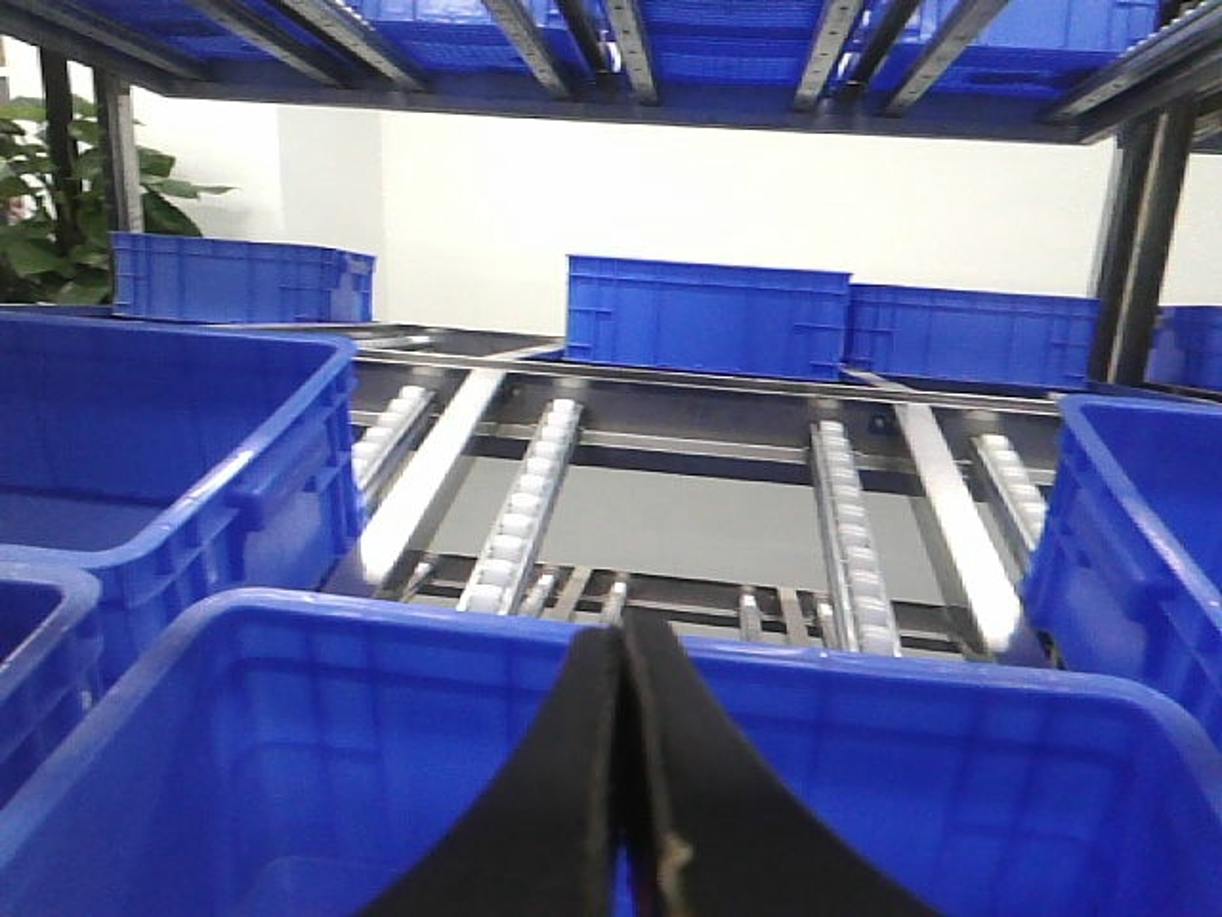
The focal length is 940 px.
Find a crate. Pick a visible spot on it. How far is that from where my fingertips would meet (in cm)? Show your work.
Where the fingertips would meet: pixel (629, 694), depth ≈ 11.7 cm
Crate: pixel (638, 314), depth ≈ 144.7 cm
Forward = object depth − fingertip depth = 144.7 − 11.7 = 133.0 cm
Right of the fingertips ≈ 4.8 cm
Down from the fingertips ≈ -22.1 cm
Distance = √(forward² + right² + down²) = √(133.0² + 4.8² + (-22.1)²) = 134.9 cm
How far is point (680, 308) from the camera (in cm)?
144.1
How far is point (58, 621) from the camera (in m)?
0.413
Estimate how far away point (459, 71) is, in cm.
197.1
